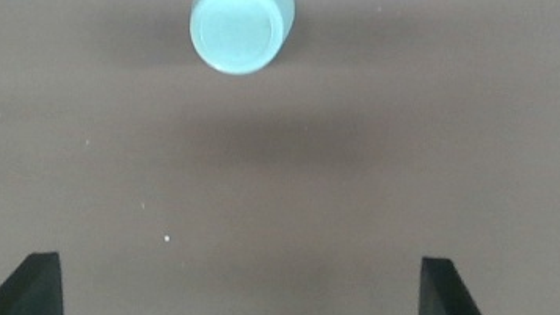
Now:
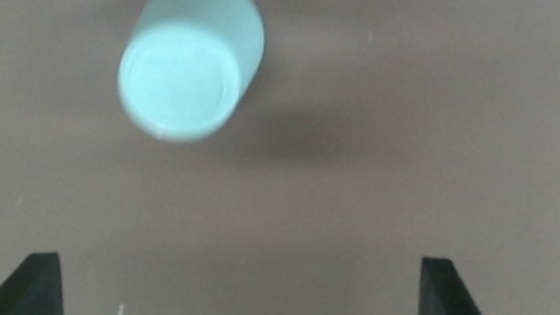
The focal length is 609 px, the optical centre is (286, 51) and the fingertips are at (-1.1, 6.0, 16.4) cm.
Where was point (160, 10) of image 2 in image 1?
out of view
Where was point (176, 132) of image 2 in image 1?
[231, 70]
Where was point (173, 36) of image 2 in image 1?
out of view
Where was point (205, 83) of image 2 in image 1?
[257, 29]
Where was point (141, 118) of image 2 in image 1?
[206, 58]
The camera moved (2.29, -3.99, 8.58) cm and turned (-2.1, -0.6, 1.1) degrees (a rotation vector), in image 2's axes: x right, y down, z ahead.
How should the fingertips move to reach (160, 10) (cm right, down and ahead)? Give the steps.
In image 1: out of view, so can't triangulate
Depth by eye ≈ 30.5 cm
Right of the camera = (x - centre x) · depth / focal length = (160 - 286) · 30.5 / 609 = -6.3 cm
Down from the camera = (y - centre y) · depth / focal length = (10 - 51) · 30.5 / 609 = -2.1 cm
Offset = (right, down, depth) - fingertips = (-6.3, -2.1, 30.5) - (-1.1, 6.0, 16.4) = (-5.2, -8.1, 14.1) cm
Would closing now pinch that exact spot? no
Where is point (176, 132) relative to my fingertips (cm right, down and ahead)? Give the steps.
In image 1: (231, 70)
Lens distortion: small
With the camera's turn undone = (231, 70) rotated by (2.1, 0.6, -1.1) degrees = (238, 49)
Parallax in y = 49 - 132 = -83 px
Pixels from centre = 49 - 51 = -2 px
Depth = (focal length · move down - pixels from centre · move ahead) / parallax = (609 · (-3.99) - (-2) · 8.58) / (-83) = (-2429.91 - (-17.16)) / (-83) = -2412.75 / (-83) = 29.1 cm
Right of the camera = (x - centre x) · depth / focal length = (176 - 286) · 29.1 / 609 = -5.3 cm
Down from the camera = (y - centre y) · depth / focal length = (132 - 51) · 29.1 / 609 = 3.9 cm
Offset = (right, down, depth) - fingertips = (-5.3, 3.9, 29.1) - (-1.1, 6.0, 16.4) = (-4.2, -2.1, 12.7) cm
Would closing now pinch that exact spot? no
